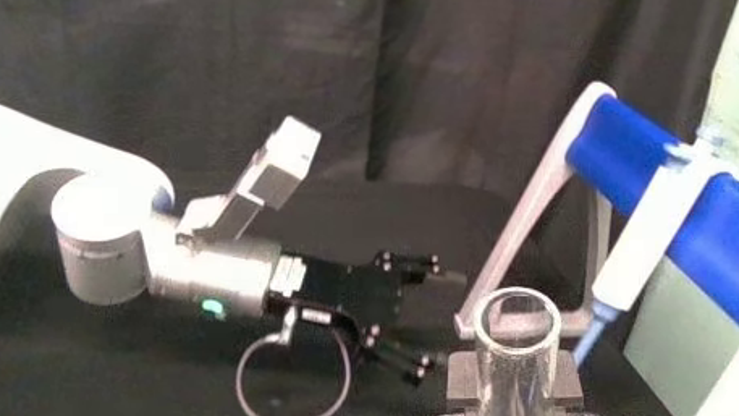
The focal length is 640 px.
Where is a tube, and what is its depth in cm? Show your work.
Pixel: (516, 319)
Edge pixels: (479, 394), (552, 394)
Span in pixels = 552 - 479 = 73 px
True span ~ 1.8 cm
Distance = focal length * true span / span in pixels = 640 * 1.8 / 73 = 15.8 cm
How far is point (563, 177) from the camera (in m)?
0.598
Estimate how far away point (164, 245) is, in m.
0.439
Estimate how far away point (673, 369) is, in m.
1.032
